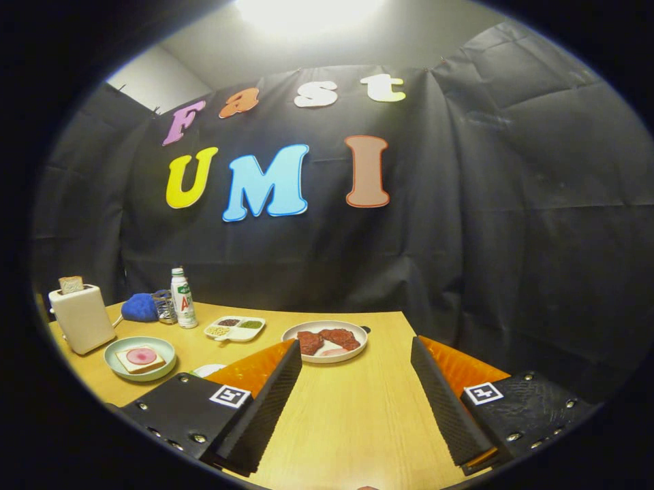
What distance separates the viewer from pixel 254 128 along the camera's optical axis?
0.647m

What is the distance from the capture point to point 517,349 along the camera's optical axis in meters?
0.372

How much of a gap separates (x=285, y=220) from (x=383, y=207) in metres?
0.270

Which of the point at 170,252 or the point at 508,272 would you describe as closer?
the point at 508,272

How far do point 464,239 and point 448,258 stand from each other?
83mm

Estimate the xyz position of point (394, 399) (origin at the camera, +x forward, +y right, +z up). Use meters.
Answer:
(0.201, 0.075, -0.217)

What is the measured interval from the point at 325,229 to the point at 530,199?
62.6 cm

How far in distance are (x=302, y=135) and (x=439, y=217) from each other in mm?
496

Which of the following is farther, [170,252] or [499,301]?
[170,252]

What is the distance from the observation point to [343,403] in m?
0.205

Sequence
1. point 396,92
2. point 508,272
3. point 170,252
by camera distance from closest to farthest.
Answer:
point 508,272
point 396,92
point 170,252

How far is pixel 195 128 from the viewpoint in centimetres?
69.8

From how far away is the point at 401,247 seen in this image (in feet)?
1.847

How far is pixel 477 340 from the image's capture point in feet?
1.561

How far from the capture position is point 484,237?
487 millimetres

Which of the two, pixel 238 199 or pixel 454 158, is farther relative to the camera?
pixel 238 199

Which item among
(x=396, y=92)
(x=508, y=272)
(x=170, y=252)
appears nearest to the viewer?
(x=508, y=272)

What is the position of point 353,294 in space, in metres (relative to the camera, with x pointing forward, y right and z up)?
(0.581, 0.070, -0.151)

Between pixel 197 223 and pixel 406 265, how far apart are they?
673mm

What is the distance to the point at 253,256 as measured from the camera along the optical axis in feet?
2.050

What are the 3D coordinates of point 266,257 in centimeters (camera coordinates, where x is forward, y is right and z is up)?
(61.9, -17.2, -3.9)

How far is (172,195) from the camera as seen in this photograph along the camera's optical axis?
0.688 m

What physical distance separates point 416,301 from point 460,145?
54.4 cm
